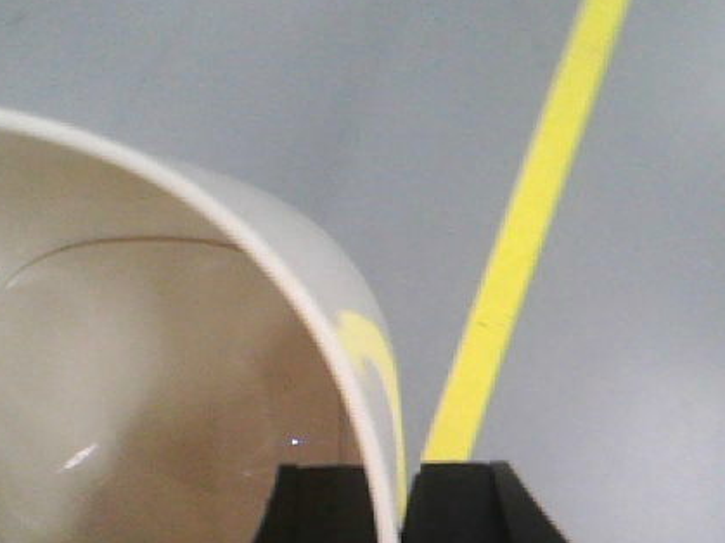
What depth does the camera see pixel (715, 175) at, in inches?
Looks like 49.3 inches.
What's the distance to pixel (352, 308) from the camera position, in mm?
Looks like 128 millimetres.
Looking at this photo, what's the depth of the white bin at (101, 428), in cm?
Depth: 20.8 centimetres.
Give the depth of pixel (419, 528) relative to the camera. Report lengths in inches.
I'd estimate 3.8 inches.
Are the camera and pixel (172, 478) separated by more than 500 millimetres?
no
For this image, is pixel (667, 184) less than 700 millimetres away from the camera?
no
